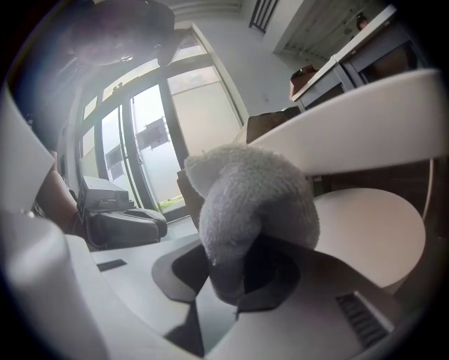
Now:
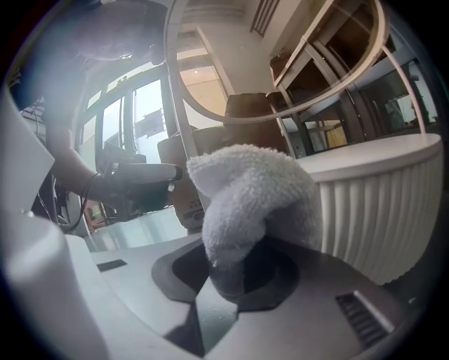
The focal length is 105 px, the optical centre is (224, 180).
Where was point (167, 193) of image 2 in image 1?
hidden
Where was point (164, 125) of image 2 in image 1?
[168, 135]
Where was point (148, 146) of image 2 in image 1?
[153, 159]
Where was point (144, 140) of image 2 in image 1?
[148, 152]
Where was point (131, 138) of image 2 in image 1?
[134, 151]
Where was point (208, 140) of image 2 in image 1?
hidden
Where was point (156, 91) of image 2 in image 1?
[156, 98]
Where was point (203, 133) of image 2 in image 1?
hidden
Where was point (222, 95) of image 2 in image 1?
[225, 98]
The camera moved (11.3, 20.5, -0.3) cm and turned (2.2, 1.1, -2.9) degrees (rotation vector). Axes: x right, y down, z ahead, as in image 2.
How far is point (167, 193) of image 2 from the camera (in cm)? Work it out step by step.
In image 1: hidden, so can't triangulate
Estimated depth: about 19.0 cm
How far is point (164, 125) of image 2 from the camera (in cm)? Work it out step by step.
In image 1: (168, 135)
Lens distortion: too large to triangulate
Estimated depth: about 145.4 cm
